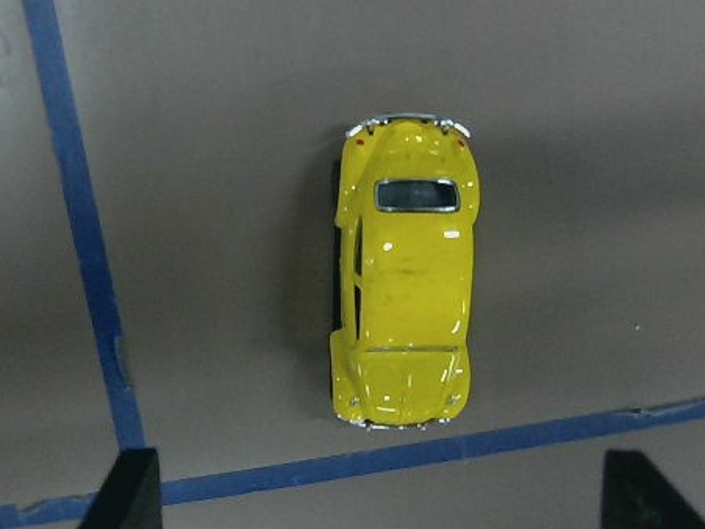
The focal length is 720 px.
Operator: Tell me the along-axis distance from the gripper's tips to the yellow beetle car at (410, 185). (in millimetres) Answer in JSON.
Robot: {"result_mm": 47}
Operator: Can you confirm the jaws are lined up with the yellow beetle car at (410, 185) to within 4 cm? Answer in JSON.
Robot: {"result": false}
